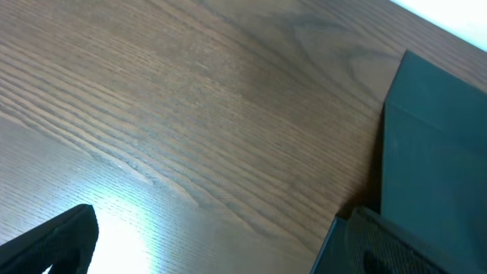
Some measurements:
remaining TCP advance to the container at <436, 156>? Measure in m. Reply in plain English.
The approach depth from the fingertips to the container at <436, 156> is about 0.216 m.
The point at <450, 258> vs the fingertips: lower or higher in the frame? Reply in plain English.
In the frame, the point at <450, 258> appears lower than the fingertips.
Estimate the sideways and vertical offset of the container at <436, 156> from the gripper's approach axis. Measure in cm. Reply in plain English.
To line the gripper up with the container at <436, 156> in its own frame, it should move 27.1 cm to the right and 11.5 cm down.
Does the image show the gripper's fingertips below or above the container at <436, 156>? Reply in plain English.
In the image, the gripper's fingertips are below the container at <436, 156>.
